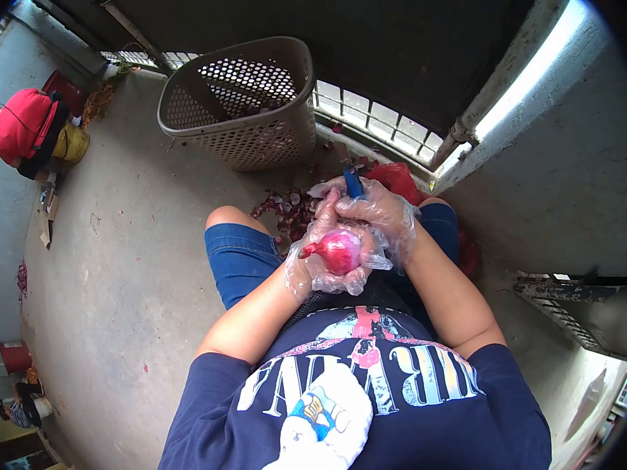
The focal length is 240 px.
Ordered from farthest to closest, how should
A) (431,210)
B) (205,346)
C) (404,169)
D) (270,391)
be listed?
(404,169), (431,210), (205,346), (270,391)

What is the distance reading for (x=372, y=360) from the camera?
0.21 m

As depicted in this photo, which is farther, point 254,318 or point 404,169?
point 404,169

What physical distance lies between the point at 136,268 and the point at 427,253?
1177 millimetres

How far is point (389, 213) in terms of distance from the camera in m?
0.28

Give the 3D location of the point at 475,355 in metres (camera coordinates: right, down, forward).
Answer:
(0.203, 0.146, 0.220)

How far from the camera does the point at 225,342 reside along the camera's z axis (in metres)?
0.28

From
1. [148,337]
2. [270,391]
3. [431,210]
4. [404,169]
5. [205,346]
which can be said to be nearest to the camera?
[270,391]

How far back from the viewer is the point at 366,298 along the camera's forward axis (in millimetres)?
349

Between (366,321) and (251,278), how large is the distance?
227 millimetres

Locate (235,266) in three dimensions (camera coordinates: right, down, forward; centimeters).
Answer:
(-14.0, 5.7, 41.7)

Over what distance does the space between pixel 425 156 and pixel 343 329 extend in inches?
28.06

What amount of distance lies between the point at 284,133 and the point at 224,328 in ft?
1.64

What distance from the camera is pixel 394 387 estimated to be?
0.579ft

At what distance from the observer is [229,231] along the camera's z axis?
17.15 inches

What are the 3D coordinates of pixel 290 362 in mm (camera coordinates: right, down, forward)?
(-22, 128, 216)

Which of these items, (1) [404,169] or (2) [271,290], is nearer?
(2) [271,290]

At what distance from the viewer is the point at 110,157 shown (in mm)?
1000

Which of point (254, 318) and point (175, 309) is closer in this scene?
point (254, 318)

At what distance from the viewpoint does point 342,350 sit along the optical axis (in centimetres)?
22.8

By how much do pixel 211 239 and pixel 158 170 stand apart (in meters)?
0.82

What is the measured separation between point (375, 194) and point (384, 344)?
17.2cm

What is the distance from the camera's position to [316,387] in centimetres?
17.3
